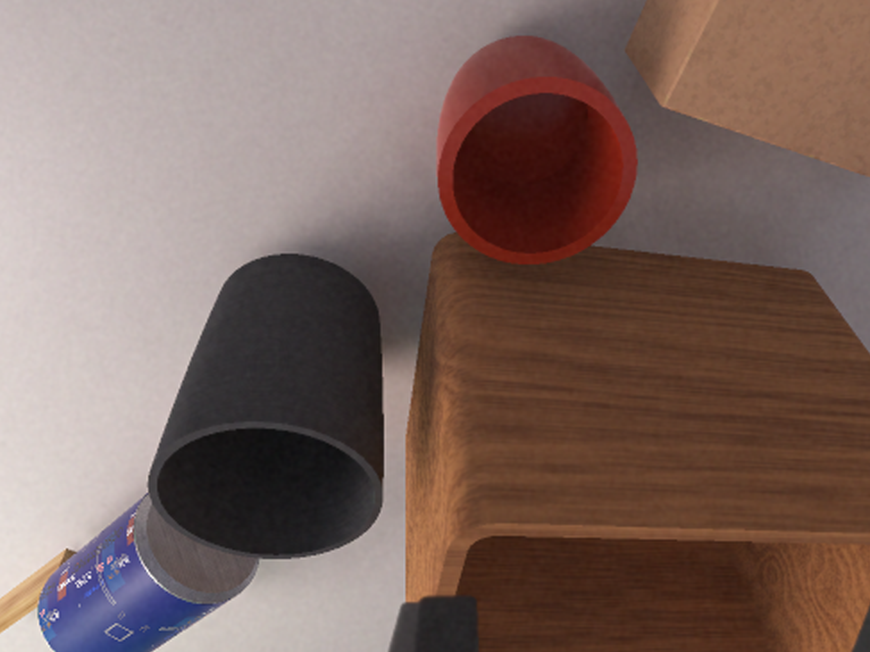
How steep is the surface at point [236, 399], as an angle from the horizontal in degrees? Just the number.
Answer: 89
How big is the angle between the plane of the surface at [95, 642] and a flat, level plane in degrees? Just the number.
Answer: 16
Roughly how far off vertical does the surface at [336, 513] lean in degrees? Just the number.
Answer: 1
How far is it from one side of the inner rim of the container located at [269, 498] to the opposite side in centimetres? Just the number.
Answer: 7.6
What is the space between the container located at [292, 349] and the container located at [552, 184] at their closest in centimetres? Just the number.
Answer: 6.5
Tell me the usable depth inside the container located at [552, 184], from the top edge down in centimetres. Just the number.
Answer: 4.6
